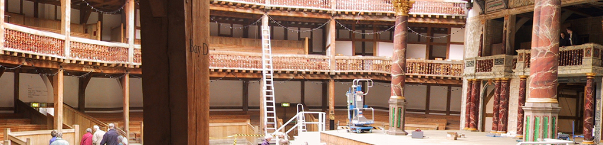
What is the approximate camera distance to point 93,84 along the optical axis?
2341 cm

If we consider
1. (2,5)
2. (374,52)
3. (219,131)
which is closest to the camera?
(2,5)

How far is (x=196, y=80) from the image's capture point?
2935 millimetres

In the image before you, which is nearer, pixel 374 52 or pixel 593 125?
pixel 593 125

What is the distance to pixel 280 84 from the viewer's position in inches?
1077

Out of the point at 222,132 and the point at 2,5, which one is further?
the point at 222,132

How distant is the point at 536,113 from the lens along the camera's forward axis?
430 inches

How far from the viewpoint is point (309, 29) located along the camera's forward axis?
1066 inches

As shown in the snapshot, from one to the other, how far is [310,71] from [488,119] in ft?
24.9

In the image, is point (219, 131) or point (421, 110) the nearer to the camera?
point (219, 131)

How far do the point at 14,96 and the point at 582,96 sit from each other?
21.9m

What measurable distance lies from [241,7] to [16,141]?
1061 centimetres

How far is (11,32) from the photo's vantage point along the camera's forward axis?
16.0 metres

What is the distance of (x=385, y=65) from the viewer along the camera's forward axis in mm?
24150

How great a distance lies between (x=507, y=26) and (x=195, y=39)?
60.5 feet

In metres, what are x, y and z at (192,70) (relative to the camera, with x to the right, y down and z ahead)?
(-0.56, -0.01, 2.89)

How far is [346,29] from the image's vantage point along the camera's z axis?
27.9 m

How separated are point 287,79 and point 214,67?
12.0 ft

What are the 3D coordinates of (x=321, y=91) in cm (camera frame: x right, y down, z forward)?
(106, 97, 2856)

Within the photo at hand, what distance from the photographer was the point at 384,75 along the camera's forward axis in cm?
2422

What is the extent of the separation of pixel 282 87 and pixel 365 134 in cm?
1110

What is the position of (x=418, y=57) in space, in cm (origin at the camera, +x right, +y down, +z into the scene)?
(573, -72, 2729)

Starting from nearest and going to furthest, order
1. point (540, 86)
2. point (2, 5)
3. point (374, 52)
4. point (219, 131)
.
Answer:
point (540, 86) < point (2, 5) < point (219, 131) < point (374, 52)
